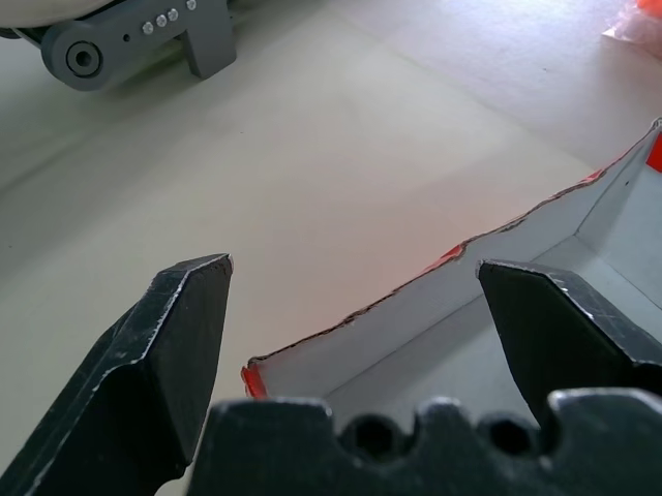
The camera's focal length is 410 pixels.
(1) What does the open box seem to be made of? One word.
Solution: Cardboard
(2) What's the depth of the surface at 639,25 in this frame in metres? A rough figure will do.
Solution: 0.29 m
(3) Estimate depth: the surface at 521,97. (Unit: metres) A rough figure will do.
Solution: 0.30 m
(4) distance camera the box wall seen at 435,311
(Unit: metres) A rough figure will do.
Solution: 0.18 m
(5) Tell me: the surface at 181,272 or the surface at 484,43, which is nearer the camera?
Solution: the surface at 181,272
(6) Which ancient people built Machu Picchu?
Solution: The Inca
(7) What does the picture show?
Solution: A dark gripper is held over a pale surface and an open box with a white inside and torn red edges, with a grey mechanical part at the top left.
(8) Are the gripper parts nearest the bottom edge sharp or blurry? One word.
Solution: Blurry
